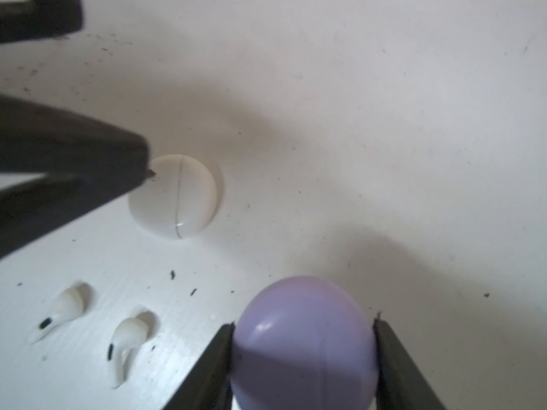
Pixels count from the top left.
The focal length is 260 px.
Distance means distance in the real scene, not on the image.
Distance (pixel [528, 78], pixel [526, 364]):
18.9 centimeters
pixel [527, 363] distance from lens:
13.6 centimeters
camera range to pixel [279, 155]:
17.6 centimeters
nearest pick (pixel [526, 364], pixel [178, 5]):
Pixel [526, 364]
